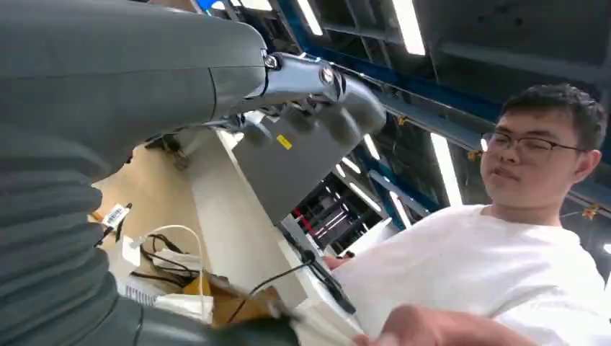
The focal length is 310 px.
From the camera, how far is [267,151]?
614mm

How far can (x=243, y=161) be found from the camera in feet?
2.107

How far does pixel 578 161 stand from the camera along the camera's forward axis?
49.6 cm

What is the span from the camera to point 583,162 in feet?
1.627

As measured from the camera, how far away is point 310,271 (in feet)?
1.470

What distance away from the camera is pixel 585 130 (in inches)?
19.03
